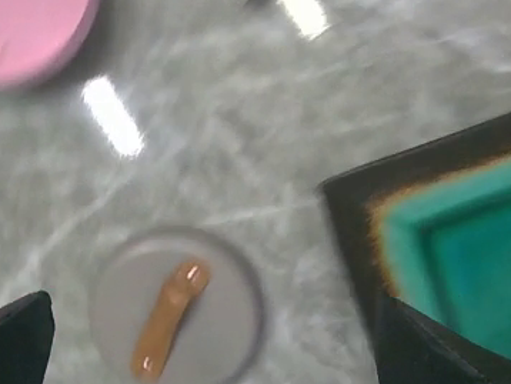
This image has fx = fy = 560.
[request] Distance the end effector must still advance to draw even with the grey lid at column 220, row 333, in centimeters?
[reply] 8.9
